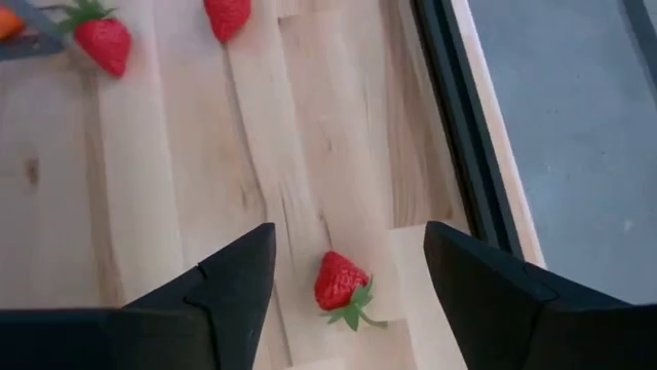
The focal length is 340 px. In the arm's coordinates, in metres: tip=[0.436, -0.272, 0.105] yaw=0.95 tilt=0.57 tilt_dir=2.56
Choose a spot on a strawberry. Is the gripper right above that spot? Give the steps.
Strawberry: at (343, 283)
Where the gripper would land: (347, 248)
Error right in the picture ≈ -0.003 m
Error up in the picture ≈ -0.020 m
Picture right, in the arm's axes = (cos(yaw), sin(yaw)) = (cos(0.95), sin(0.95)) = (0.582, 0.813)
Picture up, in the arm's axes = (-sin(yaw), cos(yaw)) = (-0.813, 0.582)
Move = error right · picture right + error up · picture up = -0.003 · (0.582, 0.813) + (-0.020) · (-0.813, 0.582) = (0.015, -0.014) m
New position = tip + move = (0.436, -0.272) + (0.015, -0.014) = (0.451, -0.286) m
Length of the move = √(0.015² + (-0.014)²) = 0.021 m
Lined up (within 0.02 m)? 0.021 ≥ 0.02, so no
